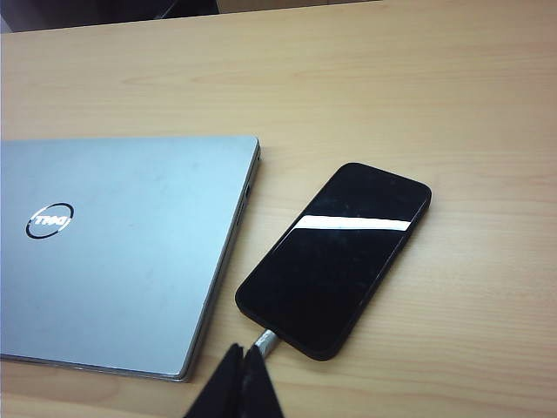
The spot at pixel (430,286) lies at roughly 0.267 meters from the camera.
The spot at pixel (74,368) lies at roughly 0.261 meters from the camera.
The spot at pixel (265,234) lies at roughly 0.320 meters from the camera.
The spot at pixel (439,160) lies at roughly 0.351 meters from the camera.
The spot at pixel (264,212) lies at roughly 0.338 meters from the camera.
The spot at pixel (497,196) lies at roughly 0.313 meters from the camera.
